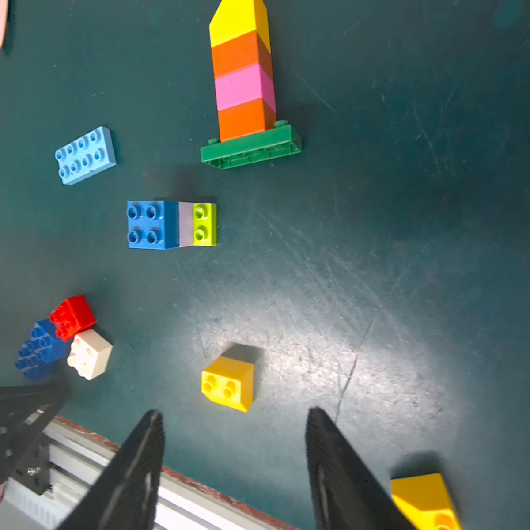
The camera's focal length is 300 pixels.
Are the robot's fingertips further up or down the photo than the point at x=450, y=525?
Up.
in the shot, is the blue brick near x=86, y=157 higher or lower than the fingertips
Higher.
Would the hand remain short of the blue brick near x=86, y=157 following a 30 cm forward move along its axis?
Nope.
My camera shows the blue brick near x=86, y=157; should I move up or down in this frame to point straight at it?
up
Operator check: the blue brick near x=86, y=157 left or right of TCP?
left
